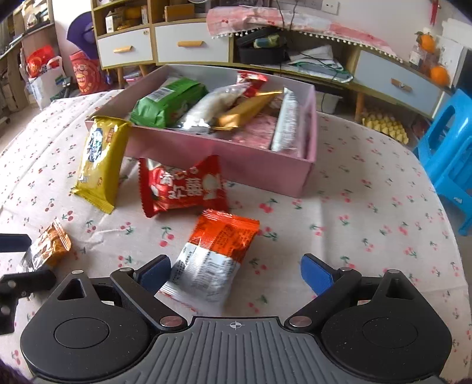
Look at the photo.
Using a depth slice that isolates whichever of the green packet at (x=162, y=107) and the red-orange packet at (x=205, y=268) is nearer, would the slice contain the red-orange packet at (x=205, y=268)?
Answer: yes
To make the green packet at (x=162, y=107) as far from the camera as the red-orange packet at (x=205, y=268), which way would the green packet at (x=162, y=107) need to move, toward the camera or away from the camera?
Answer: toward the camera
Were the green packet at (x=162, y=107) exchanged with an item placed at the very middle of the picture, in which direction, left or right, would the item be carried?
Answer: left
